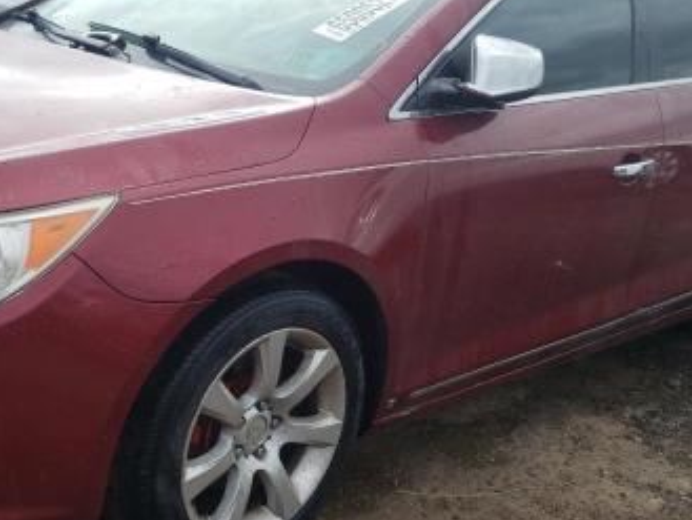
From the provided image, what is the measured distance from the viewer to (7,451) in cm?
219

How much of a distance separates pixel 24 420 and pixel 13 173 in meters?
0.49

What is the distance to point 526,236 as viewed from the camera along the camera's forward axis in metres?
3.32

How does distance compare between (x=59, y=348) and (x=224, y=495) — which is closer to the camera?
(x=59, y=348)

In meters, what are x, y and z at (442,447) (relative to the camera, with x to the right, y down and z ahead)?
(0.31, 0.61, 3.72)

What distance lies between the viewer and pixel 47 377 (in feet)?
7.16

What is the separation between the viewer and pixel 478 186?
310 centimetres

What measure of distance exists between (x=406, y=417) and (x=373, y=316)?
1.38 feet

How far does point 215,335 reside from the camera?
2.48 m

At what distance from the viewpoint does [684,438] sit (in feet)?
13.4

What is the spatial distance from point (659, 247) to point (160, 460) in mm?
2160

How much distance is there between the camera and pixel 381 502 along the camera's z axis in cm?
329

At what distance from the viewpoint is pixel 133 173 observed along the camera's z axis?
234 centimetres

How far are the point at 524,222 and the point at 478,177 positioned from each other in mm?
268

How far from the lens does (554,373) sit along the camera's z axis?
456cm

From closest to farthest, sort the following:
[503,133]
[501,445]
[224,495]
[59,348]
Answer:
[59,348], [224,495], [503,133], [501,445]

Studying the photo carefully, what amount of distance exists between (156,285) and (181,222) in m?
0.16

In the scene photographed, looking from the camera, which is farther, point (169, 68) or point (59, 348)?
point (169, 68)

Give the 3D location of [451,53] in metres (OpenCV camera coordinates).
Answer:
(0.28, -0.55, 3.09)

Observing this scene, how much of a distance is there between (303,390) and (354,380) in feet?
0.59

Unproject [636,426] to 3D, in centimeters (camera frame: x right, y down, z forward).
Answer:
(102, 59, 414)

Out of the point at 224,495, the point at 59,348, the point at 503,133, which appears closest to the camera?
the point at 59,348

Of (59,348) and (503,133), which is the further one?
(503,133)
